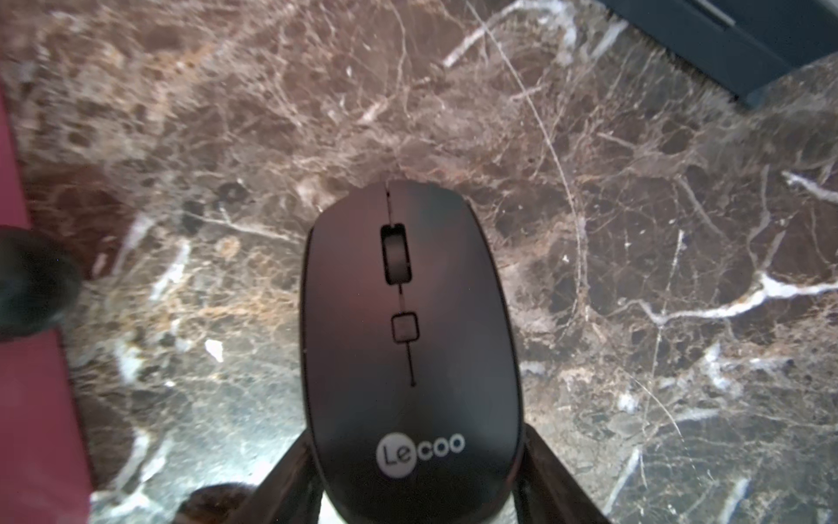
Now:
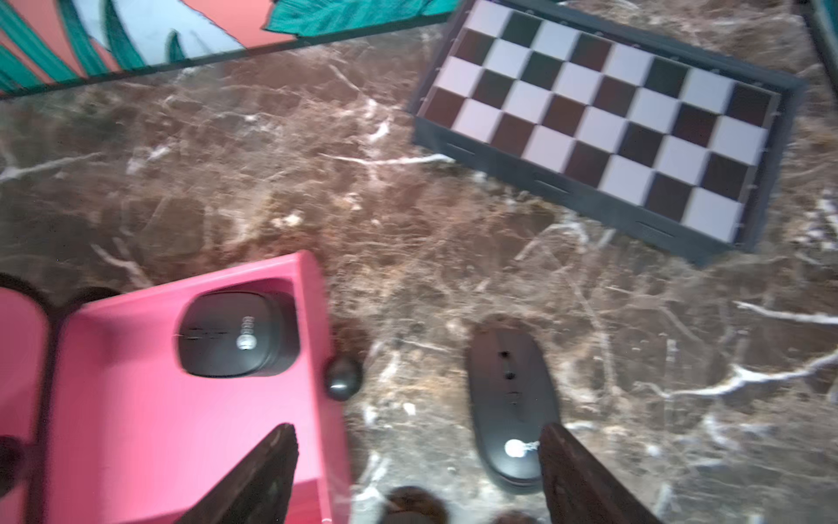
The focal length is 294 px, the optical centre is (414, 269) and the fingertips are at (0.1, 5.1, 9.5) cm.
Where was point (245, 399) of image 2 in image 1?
out of view
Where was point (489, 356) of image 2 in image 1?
[360, 231]
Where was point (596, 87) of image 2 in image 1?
out of view
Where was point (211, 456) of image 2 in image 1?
out of view
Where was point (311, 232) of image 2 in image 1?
out of view
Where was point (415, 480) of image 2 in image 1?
[228, 474]
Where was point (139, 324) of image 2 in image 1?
out of view
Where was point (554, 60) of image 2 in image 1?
out of view
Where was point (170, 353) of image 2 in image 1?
out of view
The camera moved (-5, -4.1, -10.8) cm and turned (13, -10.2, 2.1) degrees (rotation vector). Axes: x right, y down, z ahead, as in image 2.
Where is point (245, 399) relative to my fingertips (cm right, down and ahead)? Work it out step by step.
In image 1: out of view, so can't triangulate
Depth ≈ 22.6 cm
Right of the camera ≈ -13.1 cm
Down from the camera ≈ 9.3 cm
Offset = (right, down, depth) − fingertips = (-13.1, 9.3, 22.6) − (0.1, 5.1, 9.5) = (-13.2, 4.2, 13.1) cm
Between the fingers? no
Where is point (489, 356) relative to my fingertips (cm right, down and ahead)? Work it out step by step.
In image 1: (360, 231)
Lens distortion: small
Corrected for the turn = (360, 231) rotated by (-13, 10.2, -2.1) degrees = (413, 299)
Shift in x = 413 − 489 = -76 px
Pixels from centre = 413 − 414 = -1 px
Depth = (focal length × move right − pixels from centre × move ahead) ÷ shift = (294 × (-5) − (-1) × (-10.8)) ÷ (-76) = (-1470 − 10.8) ÷ (-76) = -1480.8 ÷ (-76) = 19.5 cm
Right of the camera ≈ 5.0 cm
Down from the camera ≈ 5.4 cm
Offset = (right, down, depth) − fingertips = (5.0, 5.4, 19.5) − (0.1, 5.1, 9.5) = (4.9, 0.3, 10.0) cm
Between the fingers? no
